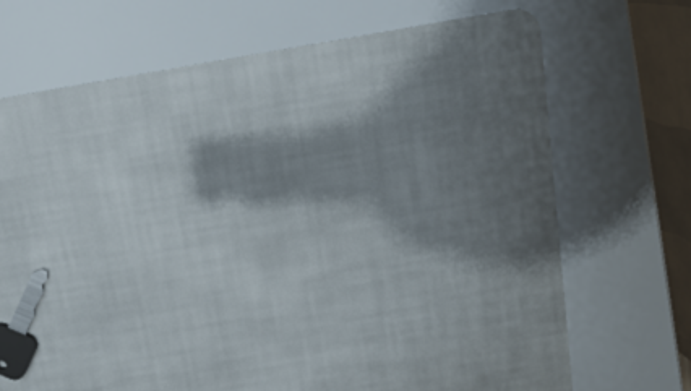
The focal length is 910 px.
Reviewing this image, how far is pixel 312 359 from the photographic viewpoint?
38.7cm

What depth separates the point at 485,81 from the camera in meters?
0.371

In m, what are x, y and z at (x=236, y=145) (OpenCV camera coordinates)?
(-0.044, -0.020, 0.361)

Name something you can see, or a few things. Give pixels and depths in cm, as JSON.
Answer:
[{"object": "key", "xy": [15, 335], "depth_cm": 36.2}]

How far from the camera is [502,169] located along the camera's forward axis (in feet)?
1.248

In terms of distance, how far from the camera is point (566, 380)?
407 mm

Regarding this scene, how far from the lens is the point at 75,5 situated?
0.340m

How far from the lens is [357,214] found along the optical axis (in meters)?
0.376

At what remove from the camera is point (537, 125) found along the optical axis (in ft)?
1.241

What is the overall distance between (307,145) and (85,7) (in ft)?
0.335

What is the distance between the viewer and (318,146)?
367mm

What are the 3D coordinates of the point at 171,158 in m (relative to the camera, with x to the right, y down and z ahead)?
(-0.069, -0.015, 0.358)
